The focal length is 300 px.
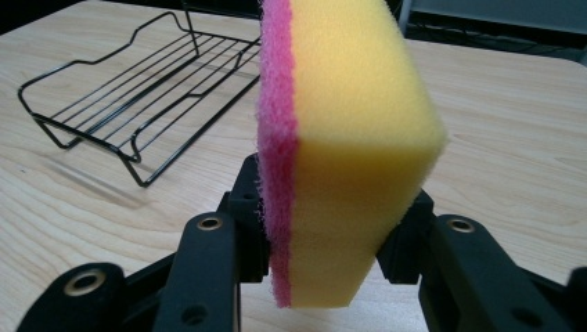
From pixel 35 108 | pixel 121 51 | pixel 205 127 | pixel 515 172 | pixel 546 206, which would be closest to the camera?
pixel 546 206

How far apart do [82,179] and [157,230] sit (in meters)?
0.10

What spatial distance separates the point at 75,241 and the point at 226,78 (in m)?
0.22

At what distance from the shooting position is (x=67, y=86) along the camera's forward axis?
366 mm

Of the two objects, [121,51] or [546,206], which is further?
[121,51]

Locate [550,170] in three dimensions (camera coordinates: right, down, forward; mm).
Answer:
(201, 4, 234)

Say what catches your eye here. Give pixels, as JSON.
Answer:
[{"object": "sponge", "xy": [353, 139]}]

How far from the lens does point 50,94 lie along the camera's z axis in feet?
1.16

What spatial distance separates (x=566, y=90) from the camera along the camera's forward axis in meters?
0.30

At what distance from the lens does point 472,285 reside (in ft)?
0.18

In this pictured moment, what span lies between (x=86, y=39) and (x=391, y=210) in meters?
0.56

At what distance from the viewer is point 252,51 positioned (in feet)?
1.29

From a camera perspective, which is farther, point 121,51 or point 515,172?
point 121,51

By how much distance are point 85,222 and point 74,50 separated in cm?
33.4

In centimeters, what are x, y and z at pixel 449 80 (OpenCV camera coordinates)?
(16.9, -9.2, 32.4)

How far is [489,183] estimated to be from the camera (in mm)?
229

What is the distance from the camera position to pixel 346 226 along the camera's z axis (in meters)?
0.07

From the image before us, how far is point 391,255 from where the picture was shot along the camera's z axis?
3.07 inches
